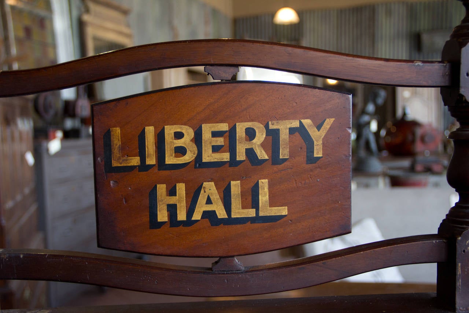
The estimate for the length of the wooden cabinet at column 67, row 206 is 0.80 m.
The estimate for the length of the dark statue figurine is 0.50 m.
The estimate for the length of the wood joint at column 222, row 72 is 0.05 m.
The z-distance from the camera to the dark statue figurine is 3.49 m.
The wooden cabinet at column 67, row 206 is at a depth of 2.87 m.
